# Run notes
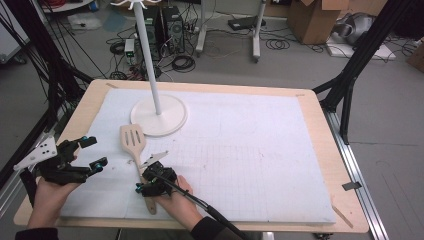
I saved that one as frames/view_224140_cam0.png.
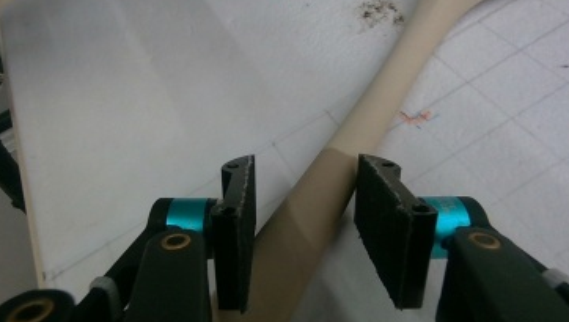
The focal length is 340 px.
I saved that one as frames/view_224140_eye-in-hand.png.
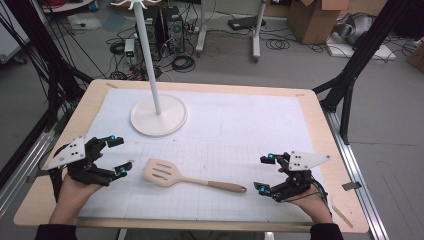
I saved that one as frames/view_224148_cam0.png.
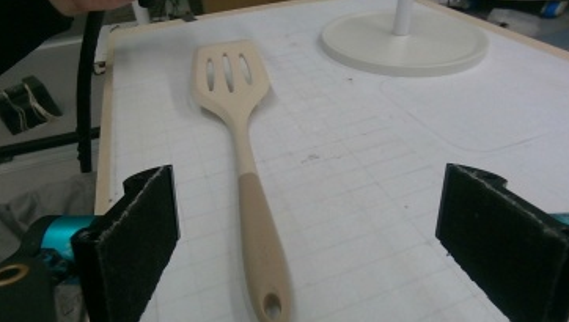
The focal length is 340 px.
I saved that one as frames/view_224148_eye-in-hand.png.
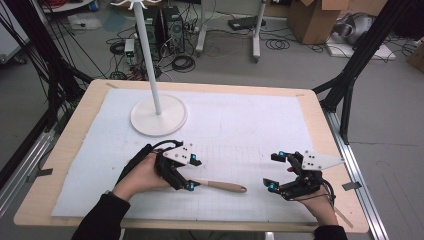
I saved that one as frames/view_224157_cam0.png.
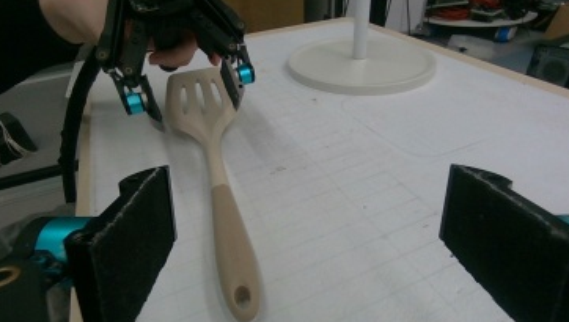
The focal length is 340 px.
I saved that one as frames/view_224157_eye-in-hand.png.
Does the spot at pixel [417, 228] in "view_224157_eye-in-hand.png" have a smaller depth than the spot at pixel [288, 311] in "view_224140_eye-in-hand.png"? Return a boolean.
false

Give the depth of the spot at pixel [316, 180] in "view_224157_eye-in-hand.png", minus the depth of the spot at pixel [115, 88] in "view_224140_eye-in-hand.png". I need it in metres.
0.134 m

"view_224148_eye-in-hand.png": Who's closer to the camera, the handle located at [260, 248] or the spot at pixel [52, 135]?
the handle located at [260, 248]

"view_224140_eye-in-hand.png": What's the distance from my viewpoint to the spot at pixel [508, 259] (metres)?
about 0.058 m

